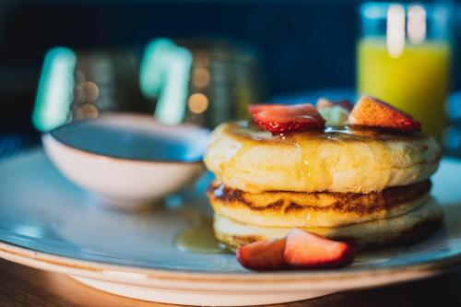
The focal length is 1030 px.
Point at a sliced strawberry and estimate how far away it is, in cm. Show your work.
Position in the image: (381, 116)
Opposite edges: (352, 109), (420, 125)
Size in pixels = sqrt((420 - 352)^2 + (125 - 109)^2) = 70 px
Physical size: about 3.3 cm
Depth = focal length * physical size / size in pixels = 1030 * 3.3 / 70 = 48.6 cm
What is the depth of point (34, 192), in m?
0.575
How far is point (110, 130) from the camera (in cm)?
60.5
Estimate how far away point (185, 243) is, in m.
0.500
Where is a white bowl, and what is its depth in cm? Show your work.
Position in the image: (127, 156)
Opposite edges: (46, 152), (201, 159)
Size in pixels = sqrt((201 - 46)^2 + (159 - 152)^2) = 155 px
Physical size: about 8.4 cm
Depth = focal length * physical size / size in pixels = 1030 * 8.4 / 155 = 55.8 cm
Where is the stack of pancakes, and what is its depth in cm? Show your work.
Position in the image: (321, 184)
Opposite edges: (214, 183), (430, 188)
Size in pixels = sqrt((430 - 214)^2 + (188 - 183)^2) = 216 px
Physical size: about 9.6 cm
Depth = focal length * physical size / size in pixels = 1030 * 9.6 / 216 = 45.8 cm
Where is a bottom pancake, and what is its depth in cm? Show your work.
Position in the image: (345, 233)
Opposite edges: (216, 235), (439, 224)
Size in pixels = sqrt((439 - 216)^2 + (235 - 224)^2) = 223 px
Physical size: about 10.1 cm
Depth = focal length * physical size / size in pixels = 1030 * 10.1 / 223 = 46.7 cm
